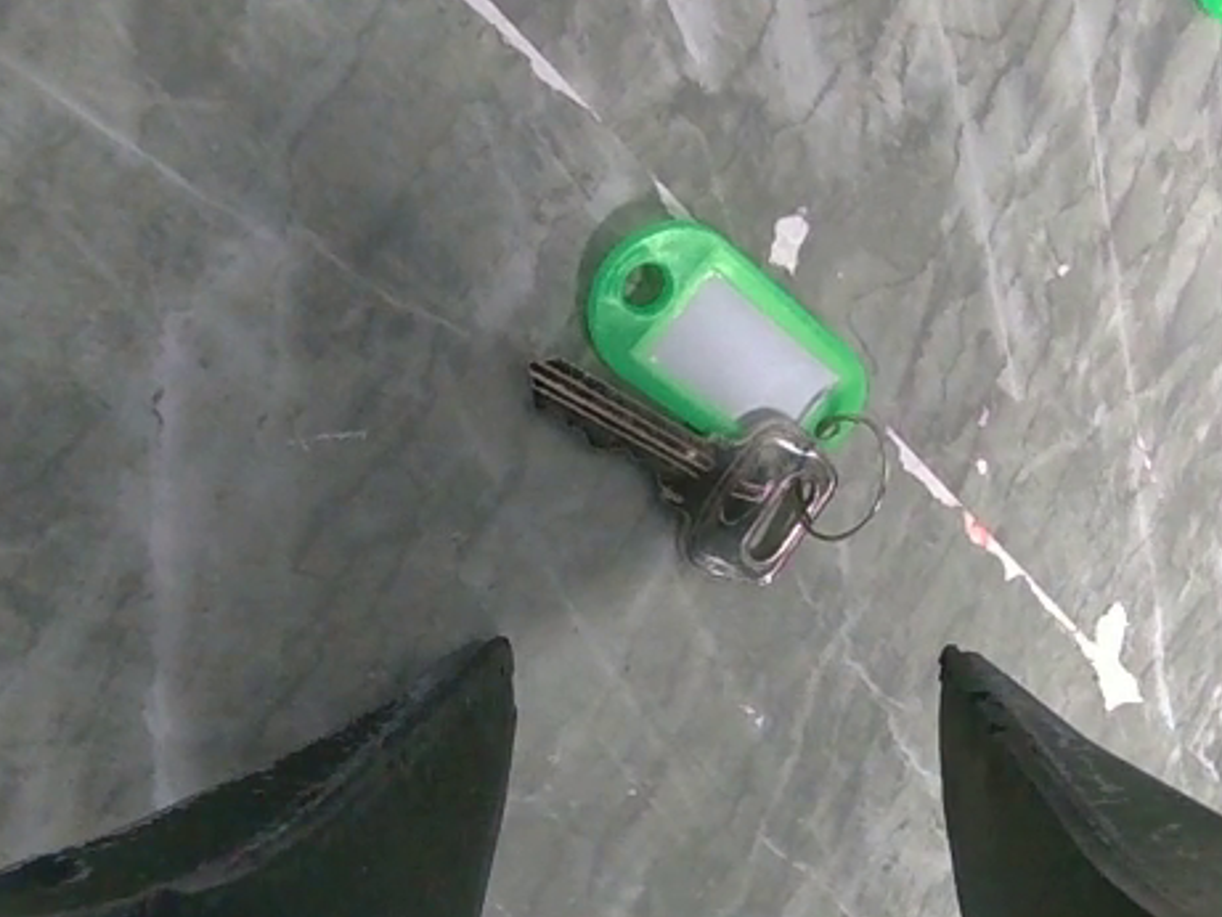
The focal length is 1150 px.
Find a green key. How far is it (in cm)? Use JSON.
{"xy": [706, 340], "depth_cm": 15.2}
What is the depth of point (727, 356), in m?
0.155
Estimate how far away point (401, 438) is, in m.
0.135
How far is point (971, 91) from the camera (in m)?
0.171
